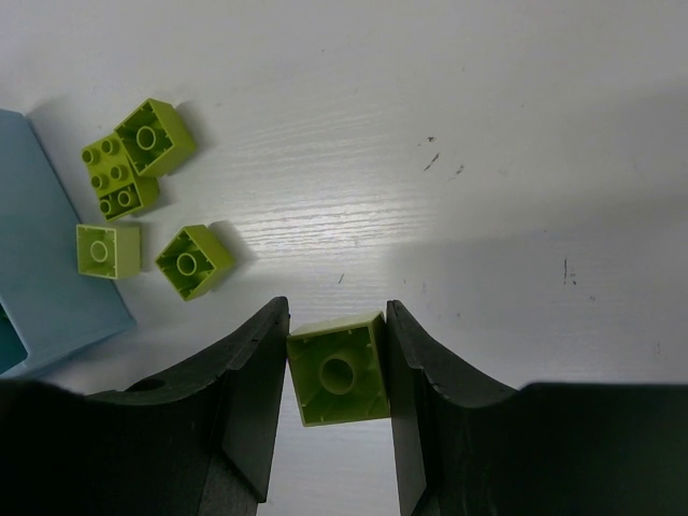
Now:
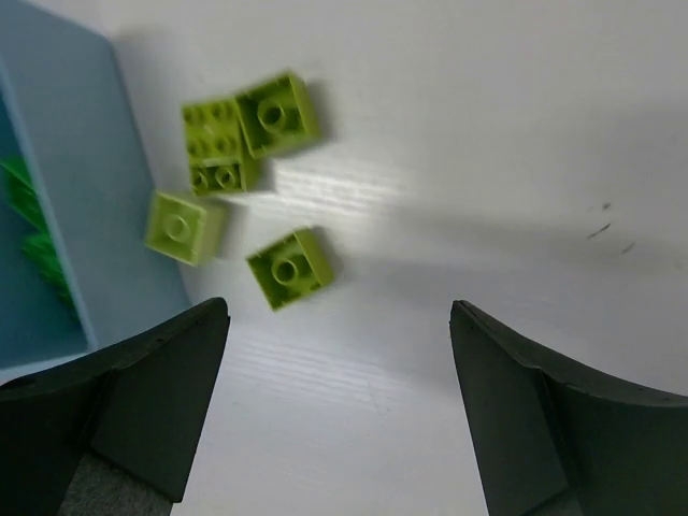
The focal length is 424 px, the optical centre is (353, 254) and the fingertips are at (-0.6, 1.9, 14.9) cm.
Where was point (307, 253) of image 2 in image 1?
[199, 243]
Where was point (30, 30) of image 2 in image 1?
out of view
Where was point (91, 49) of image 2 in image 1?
[10, 125]
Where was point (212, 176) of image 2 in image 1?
[115, 201]
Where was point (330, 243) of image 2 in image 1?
[226, 234]
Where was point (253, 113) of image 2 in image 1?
[133, 141]
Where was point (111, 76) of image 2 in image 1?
[31, 144]
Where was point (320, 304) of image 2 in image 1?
[227, 287]
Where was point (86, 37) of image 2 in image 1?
[4, 117]
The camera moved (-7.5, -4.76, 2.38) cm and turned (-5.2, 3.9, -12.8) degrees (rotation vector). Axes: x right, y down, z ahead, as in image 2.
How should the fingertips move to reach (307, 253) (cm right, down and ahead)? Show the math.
Match in image 1: (199, 243)
Lens distortion: small
Without the rotation = (199, 243) rotated by (5.2, -3.9, 12.8) degrees = (175, 165)
Disparity in x = 175 - 307 = -132 px
Pixels from centre = 175 - 353 = -178 px
Depth = (focal length × move right - pixels from centre × move ahead) / disparity = (424 × (-7.5) - (-178) × 2.38) / (-132) = (-3180 - (-423.64)) / (-132) = -2756.36 / (-132) = 20.9 cm
Right of the camera = (x - centre x) × depth / focal length = (307 - 353) × 20.9 / 424 = -2.3 cm
Down from the camera = (y - centre y) × depth / focal length = (253 - 254) × 20.9 / 424 = 0.0 cm
Offset = (right, down, depth) - fingertips = (-2.3, 0.0, 20.9) - (-0.6, 1.9, 14.9) = (-1.7, -1.9, 6.0) cm
Between the fingers? no
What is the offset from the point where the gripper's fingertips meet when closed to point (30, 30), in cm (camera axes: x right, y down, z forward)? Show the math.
Match in image 1: out of view, so can't triangulate
Depth ≈ 18.9 cm
Right of the camera ≈ -14.6 cm
Down from the camera ≈ -10.1 cm
Offset = (right, down, depth) - fingertips = (-14.6, -10.1, 18.9) - (-0.6, 1.9, 14.9) = (-14.0, -12.0, 4.0) cm
Between the fingers? no
